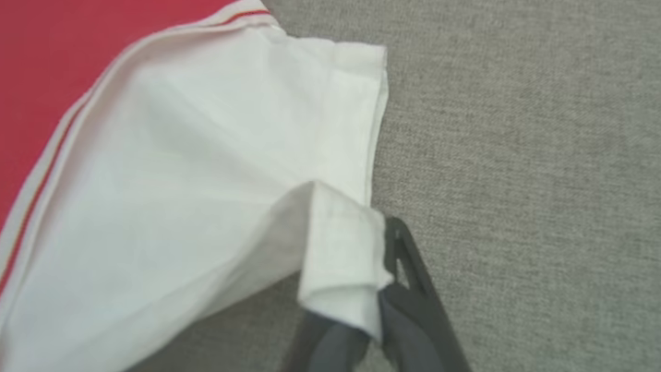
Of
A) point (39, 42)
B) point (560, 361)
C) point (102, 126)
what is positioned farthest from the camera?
point (39, 42)

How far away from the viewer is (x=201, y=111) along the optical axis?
0.467 ft

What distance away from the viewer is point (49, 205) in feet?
0.439

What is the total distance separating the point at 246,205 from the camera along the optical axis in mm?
128

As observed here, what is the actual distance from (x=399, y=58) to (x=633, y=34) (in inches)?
3.40

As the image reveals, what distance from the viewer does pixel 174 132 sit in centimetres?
14.0

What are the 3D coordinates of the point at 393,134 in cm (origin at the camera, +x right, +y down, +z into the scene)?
(2.1, -1.7, 14.9)

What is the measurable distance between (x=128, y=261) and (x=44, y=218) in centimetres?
3.0

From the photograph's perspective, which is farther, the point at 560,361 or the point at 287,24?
the point at 287,24

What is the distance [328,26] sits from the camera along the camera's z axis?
173 mm

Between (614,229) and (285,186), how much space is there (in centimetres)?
9.6

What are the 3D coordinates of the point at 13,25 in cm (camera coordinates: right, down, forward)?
(-12.0, -6.1, 17.6)

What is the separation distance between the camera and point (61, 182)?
0.137m

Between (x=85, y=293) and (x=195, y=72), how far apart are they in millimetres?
73

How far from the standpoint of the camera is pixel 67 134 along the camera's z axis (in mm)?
142

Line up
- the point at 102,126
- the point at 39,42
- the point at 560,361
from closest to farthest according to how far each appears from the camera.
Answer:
the point at 560,361 < the point at 102,126 < the point at 39,42

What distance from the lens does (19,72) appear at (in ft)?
0.538

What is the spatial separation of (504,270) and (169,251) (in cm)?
9.3

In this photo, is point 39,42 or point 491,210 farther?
point 39,42

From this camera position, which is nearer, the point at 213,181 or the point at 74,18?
the point at 213,181

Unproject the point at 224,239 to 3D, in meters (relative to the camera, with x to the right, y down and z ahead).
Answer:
(-0.028, 0.015, 0.124)

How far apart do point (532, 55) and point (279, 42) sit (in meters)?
0.089

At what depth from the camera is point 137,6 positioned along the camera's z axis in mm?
177
